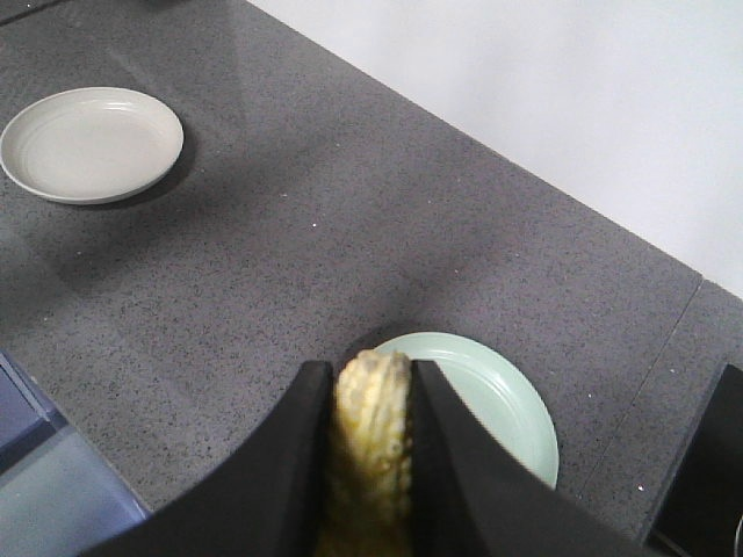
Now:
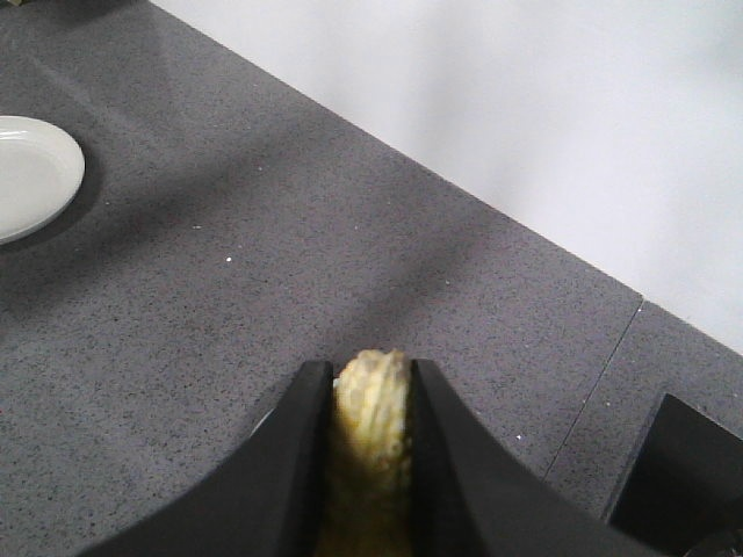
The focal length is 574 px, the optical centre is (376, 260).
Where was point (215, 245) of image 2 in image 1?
[301, 212]
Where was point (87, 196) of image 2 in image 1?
[184, 163]
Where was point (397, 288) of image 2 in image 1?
[470, 257]
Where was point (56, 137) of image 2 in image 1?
[156, 109]
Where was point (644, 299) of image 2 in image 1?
[704, 278]
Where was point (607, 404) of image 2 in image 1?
[672, 371]
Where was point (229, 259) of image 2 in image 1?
[314, 224]
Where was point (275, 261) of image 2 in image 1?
[357, 229]
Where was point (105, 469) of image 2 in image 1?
[216, 401]
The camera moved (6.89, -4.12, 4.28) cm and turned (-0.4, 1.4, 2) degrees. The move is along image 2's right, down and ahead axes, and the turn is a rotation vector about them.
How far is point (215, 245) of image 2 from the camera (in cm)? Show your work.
In image 1: (301, 212)
Lens distortion: small
Corrected for the turn = (301, 212) rotated by (0.4, -1.4, -2) degrees = (285, 211)
Disparity in x = 285 − 215 = 70 px
Pixels from centre = 285 − 376 = -91 px
Depth = (focal length × move right − pixels from centre × move ahead) / disparity = (574 × 6.89 − (-91) × 4.28) / 70 = (3954.86 − (-389.48)) / 70 = 4344.34 / 70 = 62.1 cm
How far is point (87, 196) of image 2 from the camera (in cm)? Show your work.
In image 1: (184, 163)
Lens distortion: small
Corrected for the turn = (184, 163) rotated by (0.4, -1.4, -2) degrees = (165, 165)
Disparity in x = 165 − 87 = 78 px
Pixels from centre = 165 − 376 = -211 px
Depth = (focal length × move right − pixels from centre × move ahead) / disparity = (574 × 6.89 − (-211) × 4.28) / 78 = (3954.86 − (-903.08)) / 78 = 4857.94 / 78 = 62.3 cm
